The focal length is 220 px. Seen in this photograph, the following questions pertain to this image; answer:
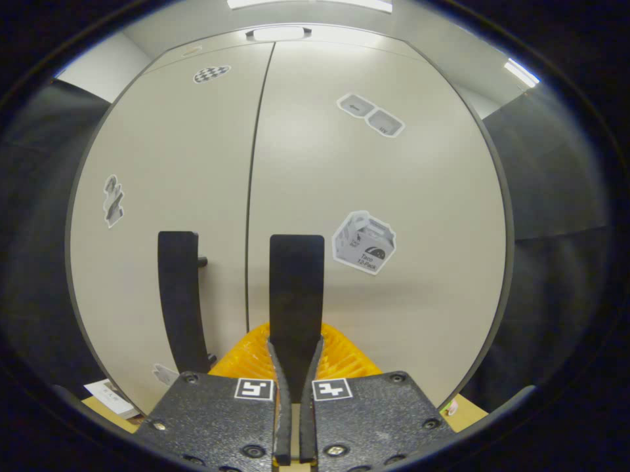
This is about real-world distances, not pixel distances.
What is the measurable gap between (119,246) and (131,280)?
0.04 m

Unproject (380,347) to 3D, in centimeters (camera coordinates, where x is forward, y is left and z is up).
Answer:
(13.9, -5.4, -9.9)

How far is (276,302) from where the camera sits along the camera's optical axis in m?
0.10

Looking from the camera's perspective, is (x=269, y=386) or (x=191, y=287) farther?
(x=191, y=287)

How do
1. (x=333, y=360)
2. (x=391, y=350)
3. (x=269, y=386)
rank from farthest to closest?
(x=391, y=350) → (x=333, y=360) → (x=269, y=386)

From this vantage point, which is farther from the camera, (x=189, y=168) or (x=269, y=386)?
(x=189, y=168)

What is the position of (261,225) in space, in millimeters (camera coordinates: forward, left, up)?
(144, 37, 8)

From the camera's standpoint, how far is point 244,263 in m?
0.14

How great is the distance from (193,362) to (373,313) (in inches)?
5.21

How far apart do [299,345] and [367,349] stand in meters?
0.07

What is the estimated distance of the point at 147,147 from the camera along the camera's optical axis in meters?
0.14

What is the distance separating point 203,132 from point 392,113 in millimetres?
175

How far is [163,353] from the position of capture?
13.5 cm

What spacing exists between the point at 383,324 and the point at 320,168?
140 mm

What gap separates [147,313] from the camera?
13.6 centimetres

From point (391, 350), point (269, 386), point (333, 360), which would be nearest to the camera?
point (269, 386)

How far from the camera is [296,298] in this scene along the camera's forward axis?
101mm

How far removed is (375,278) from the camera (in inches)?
5.63

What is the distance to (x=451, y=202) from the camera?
0.15 m

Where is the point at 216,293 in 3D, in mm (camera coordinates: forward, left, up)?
(143, 74, -50)

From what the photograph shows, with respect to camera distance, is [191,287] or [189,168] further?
[189,168]

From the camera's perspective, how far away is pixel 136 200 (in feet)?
0.46

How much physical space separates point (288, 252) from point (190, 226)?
96mm
